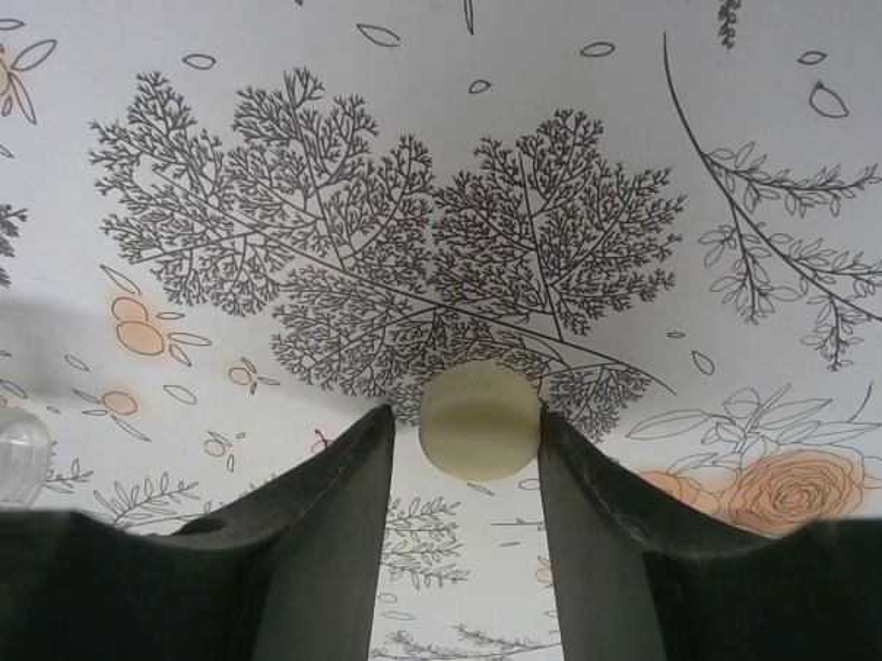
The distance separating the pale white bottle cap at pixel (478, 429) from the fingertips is 1.4 cm.
